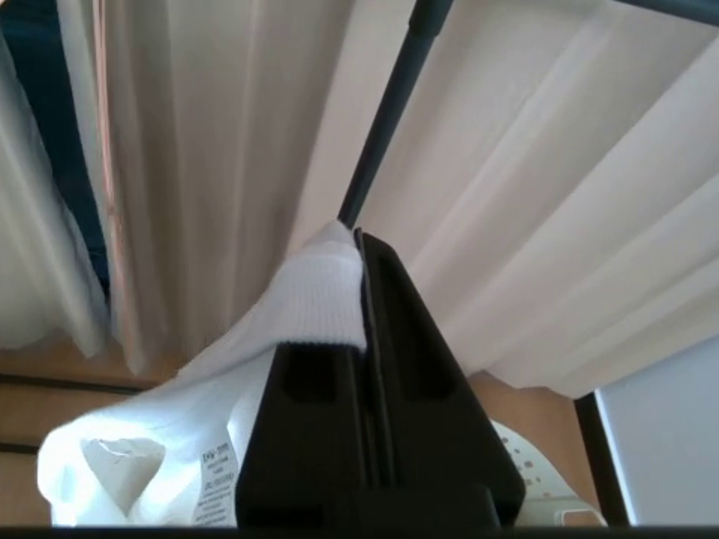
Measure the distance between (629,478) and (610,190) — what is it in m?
0.955

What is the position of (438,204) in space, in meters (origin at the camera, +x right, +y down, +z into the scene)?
(0.121, -0.102, 0.776)

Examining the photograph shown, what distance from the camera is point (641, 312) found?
1.114 metres

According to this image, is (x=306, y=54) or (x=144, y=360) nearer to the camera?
(x=306, y=54)

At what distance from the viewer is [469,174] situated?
2.337 feet

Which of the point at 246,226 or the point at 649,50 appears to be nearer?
the point at 649,50

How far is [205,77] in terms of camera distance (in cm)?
58.8

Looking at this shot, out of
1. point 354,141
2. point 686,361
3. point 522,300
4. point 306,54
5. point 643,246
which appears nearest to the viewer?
point 306,54

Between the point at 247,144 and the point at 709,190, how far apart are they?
68.9 centimetres

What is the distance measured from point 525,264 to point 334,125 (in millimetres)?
485

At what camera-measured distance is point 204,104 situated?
62.2 centimetres

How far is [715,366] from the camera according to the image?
1.175 m

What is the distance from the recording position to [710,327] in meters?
1.138

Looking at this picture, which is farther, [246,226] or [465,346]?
[465,346]

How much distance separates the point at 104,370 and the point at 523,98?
1.159 m

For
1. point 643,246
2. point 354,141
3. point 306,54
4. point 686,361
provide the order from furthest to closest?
point 686,361 → point 643,246 → point 354,141 → point 306,54

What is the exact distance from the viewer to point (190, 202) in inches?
29.84

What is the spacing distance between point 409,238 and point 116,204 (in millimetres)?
500

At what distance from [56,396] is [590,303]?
1273 mm

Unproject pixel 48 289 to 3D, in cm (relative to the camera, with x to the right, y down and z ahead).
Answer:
(-68.8, 4.5, 101.6)

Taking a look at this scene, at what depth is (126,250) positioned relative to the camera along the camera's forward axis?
2.900 feet

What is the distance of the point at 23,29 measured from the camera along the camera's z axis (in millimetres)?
558

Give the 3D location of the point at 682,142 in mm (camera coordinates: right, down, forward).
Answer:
(423, -167, 680)
